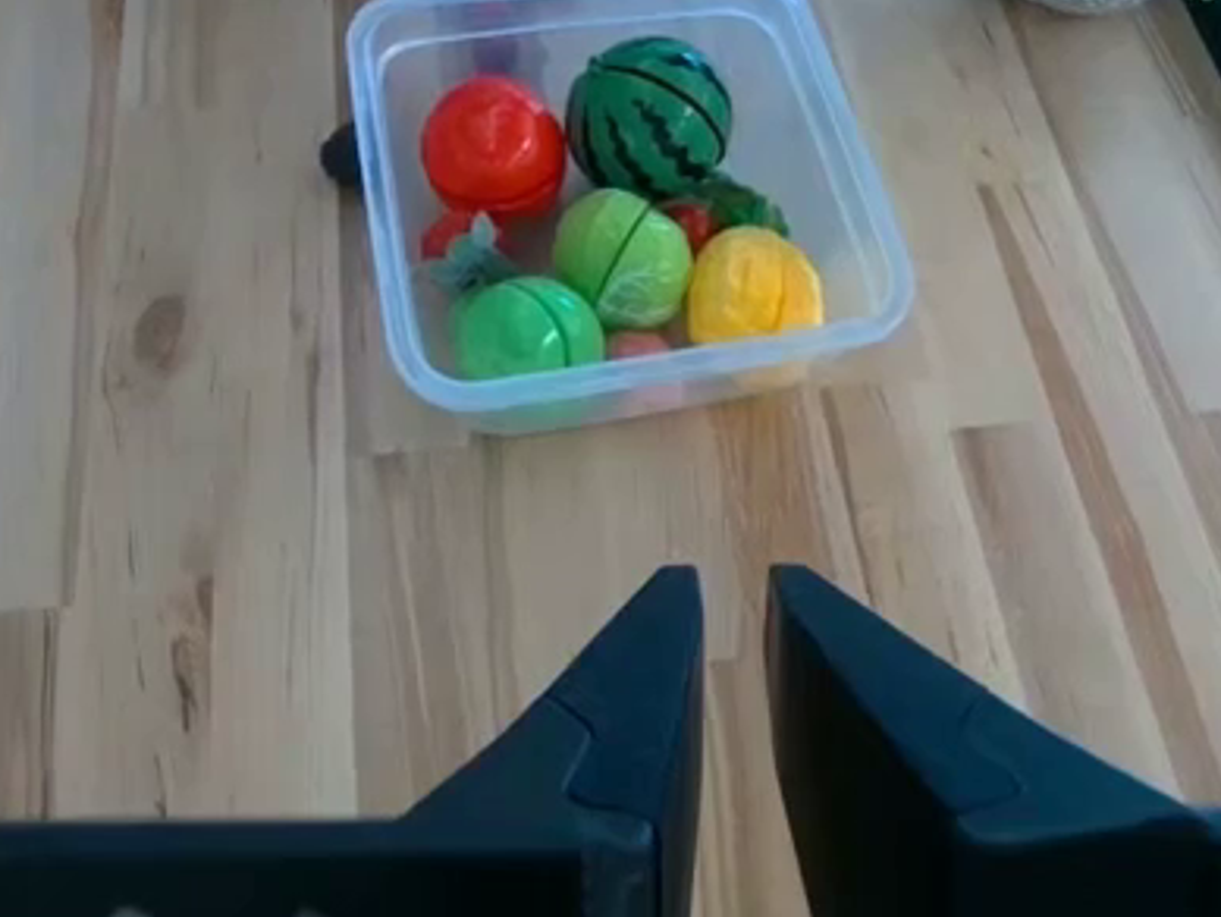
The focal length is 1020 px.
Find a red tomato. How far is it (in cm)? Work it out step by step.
Location: (494, 149)
Opposite edges: (426, 129), (562, 166)
Span in pixels = √((562 - 426)² + (166 - 129)²) = 141 px
Actual span ≈ 5.6 cm
Distance = focal length · actual span / span in pixels = 1020 · 5.6 / 141 = 40.5 cm
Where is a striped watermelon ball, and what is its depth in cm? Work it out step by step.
Location: (648, 95)
Opposite edges: (566, 117), (729, 117)
Span in pixels = 729 - 566 = 163 px
Actual span ≈ 6.3 cm
Distance = focal length · actual span / span in pixels = 1020 · 6.3 / 163 = 39.4 cm
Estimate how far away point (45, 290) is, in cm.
40.0
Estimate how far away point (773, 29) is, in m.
0.407
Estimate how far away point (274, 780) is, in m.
0.327
